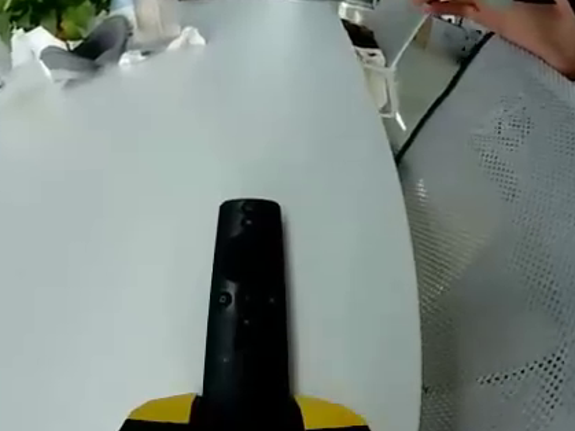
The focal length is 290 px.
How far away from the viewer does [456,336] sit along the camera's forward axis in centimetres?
15.1

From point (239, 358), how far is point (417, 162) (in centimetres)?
21.3

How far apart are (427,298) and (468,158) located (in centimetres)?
10.8

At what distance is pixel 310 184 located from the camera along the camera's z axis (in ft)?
0.688

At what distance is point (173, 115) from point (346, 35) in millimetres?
519

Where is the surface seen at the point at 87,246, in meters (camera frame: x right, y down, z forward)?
(-0.130, 0.017, 0.156)

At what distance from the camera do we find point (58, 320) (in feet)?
0.397

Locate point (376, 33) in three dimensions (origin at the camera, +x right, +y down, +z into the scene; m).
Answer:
(0.423, -0.825, 1.079)

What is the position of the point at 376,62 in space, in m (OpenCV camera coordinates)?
(0.349, -0.582, 0.953)

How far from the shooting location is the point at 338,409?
0.280 feet

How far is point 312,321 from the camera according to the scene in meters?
0.142

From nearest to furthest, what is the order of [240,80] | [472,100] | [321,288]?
1. [321,288]
2. [472,100]
3. [240,80]

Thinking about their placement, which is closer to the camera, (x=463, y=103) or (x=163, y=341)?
(x=163, y=341)

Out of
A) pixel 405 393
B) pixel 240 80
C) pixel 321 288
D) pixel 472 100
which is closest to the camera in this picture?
pixel 405 393

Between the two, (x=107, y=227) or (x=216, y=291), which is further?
(x=107, y=227)

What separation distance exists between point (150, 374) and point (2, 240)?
7.12 inches

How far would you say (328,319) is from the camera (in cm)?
14.4

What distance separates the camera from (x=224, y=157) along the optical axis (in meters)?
0.222

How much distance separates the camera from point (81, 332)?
11.9 cm

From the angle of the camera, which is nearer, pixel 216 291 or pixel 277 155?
pixel 216 291

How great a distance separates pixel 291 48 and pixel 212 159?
335mm

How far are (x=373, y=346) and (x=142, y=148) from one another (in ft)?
0.759

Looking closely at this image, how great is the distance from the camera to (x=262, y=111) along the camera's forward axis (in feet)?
0.901
